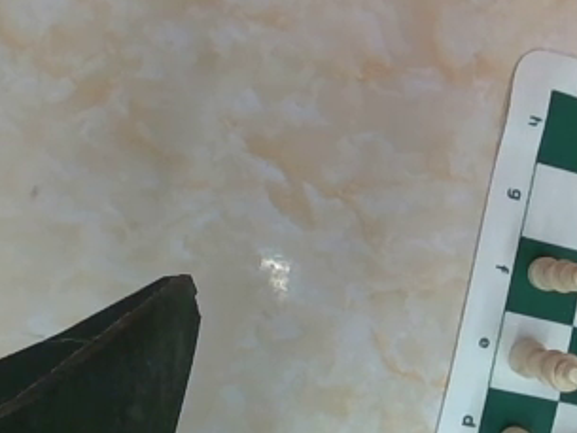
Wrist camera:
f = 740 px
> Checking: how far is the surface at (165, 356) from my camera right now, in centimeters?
13.7 centimeters
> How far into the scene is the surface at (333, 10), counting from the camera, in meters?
0.345 meters
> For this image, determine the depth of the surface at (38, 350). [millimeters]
110 millimeters
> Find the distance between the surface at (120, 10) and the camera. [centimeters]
33.8 centimeters
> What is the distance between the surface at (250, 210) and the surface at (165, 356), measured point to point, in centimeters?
20.4 centimeters
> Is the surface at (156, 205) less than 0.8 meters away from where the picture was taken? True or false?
True
